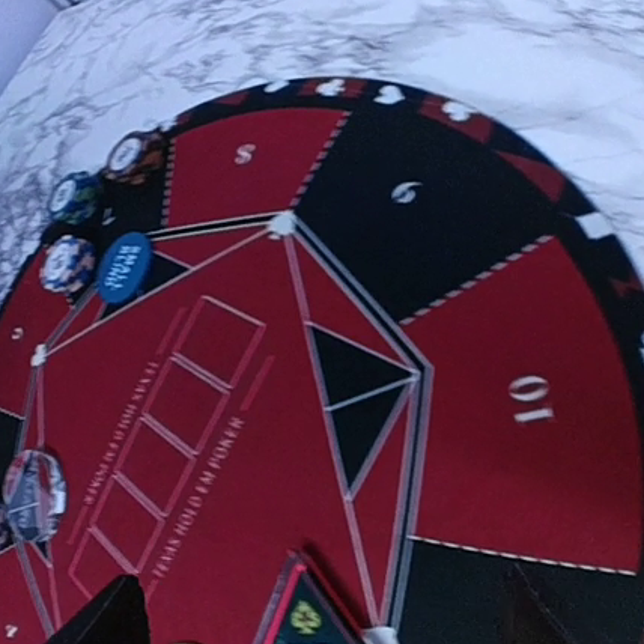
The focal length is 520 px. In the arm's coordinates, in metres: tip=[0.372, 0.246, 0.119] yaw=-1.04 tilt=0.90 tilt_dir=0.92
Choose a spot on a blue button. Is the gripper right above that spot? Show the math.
Blue button: pixel (125, 265)
Where the gripper would land: (442, 562)
Offset right in the image: about -0.181 m
Offset up in the image: about 0.170 m
Image right, in the arm's axes = (cos(yaw), sin(yaw)) = (cos(-1.04), sin(-1.04)) = (0.506, -0.862)
Image up, in the arm's axes = (-sin(yaw), cos(yaw)) = (0.862, 0.506)
Move = offset right * image right + offset up * image up = -0.181 * (0.506, -0.862) + 0.170 * (0.862, 0.506) = (0.055, 0.242) m
Goal = tip + move = (0.372, 0.246) + (0.055, 0.242) = (0.427, 0.488) m
Distance to move = sqrt(0.055^2 + 0.242^2) = 0.248 m
Lined up (within 0.02 m)? 0.248 >= 0.02, so no
